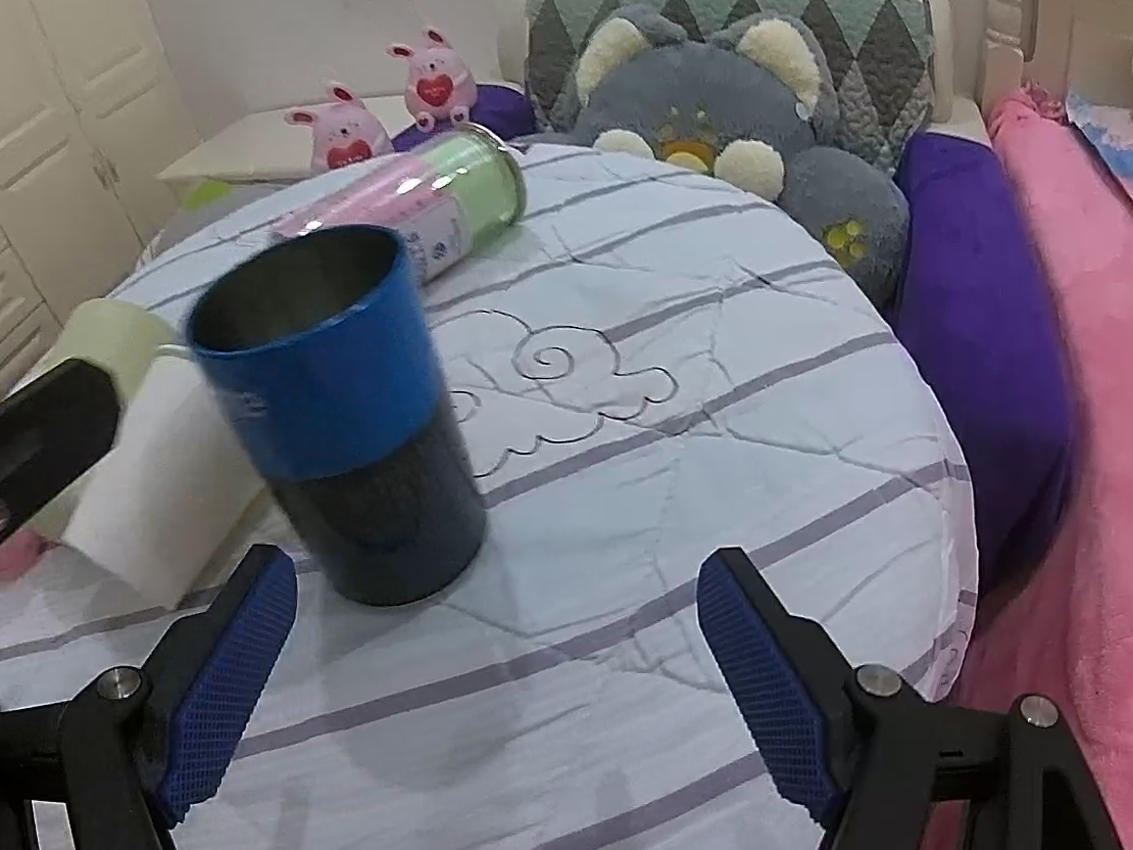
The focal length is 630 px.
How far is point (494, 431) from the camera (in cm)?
25.2
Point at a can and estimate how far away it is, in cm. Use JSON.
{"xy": [451, 192], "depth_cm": 31.3}
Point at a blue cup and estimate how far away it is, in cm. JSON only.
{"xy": [314, 353], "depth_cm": 13.9}
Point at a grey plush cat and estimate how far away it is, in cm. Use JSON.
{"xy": [746, 109], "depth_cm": 71.6}
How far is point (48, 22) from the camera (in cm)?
128.7
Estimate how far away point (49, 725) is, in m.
0.062
